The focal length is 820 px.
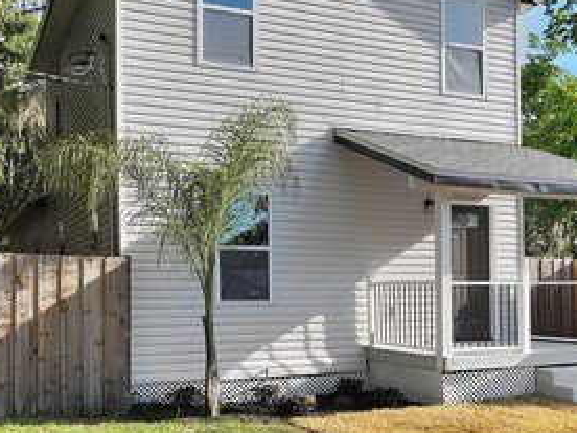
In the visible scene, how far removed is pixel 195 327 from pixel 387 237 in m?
2.74

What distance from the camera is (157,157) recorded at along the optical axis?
8.35 meters

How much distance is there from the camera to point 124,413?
872 cm

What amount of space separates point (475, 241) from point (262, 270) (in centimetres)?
314

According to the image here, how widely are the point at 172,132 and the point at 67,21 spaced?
4.01m

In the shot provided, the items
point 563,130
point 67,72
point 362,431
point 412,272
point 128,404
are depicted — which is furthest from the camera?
point 563,130

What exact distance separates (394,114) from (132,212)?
3647 millimetres

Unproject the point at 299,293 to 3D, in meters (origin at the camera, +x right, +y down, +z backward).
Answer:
(0.15, 0.92, -9.81)

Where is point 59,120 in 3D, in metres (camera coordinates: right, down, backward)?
(-3.60, -1.52, -13.22)

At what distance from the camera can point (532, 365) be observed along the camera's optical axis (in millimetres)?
9502

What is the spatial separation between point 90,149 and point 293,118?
214 centimetres

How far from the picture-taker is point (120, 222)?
912 centimetres

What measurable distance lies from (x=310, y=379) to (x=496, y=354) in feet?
7.24

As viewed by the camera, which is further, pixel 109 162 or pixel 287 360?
pixel 287 360

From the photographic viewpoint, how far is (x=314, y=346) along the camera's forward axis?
32.4 feet

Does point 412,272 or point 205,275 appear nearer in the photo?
point 205,275

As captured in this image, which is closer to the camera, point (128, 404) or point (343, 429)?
point (343, 429)

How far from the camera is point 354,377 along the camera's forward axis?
10.1 metres

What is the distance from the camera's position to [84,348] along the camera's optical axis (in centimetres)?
869

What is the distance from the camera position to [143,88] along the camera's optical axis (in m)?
9.20

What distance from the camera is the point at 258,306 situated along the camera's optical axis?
9.56 metres

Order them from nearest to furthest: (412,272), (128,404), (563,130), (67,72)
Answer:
(128,404) < (412,272) < (67,72) < (563,130)

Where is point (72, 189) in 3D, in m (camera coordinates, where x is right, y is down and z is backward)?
(-2.79, -0.35, -10.84)
